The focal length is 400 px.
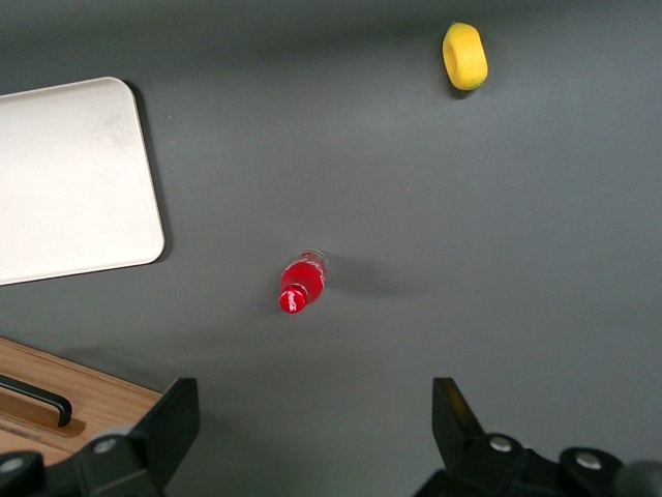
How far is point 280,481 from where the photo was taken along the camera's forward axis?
25.58 inches

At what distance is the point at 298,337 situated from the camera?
61.3cm

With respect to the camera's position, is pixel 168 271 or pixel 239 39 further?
pixel 168 271

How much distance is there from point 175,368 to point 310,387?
0.711 ft

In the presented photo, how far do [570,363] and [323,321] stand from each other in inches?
15.16

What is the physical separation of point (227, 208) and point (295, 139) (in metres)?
0.142

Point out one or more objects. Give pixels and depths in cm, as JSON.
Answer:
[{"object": "cabinet", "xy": [71, 409], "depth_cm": 52.3}]

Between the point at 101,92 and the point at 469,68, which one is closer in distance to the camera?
the point at 469,68

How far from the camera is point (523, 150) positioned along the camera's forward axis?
0.564 metres

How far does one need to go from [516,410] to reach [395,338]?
225 mm

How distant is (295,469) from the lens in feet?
2.118

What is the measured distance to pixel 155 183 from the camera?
585 millimetres

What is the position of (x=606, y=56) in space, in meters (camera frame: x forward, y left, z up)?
(0.543, -0.373, 0.265)

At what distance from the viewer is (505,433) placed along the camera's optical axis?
2.053 feet

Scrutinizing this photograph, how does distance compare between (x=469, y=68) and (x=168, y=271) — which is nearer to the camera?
(x=469, y=68)

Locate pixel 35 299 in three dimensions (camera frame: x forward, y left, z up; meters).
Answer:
(0.617, 0.469, -0.079)

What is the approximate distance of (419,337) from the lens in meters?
0.607

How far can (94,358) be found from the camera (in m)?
0.629
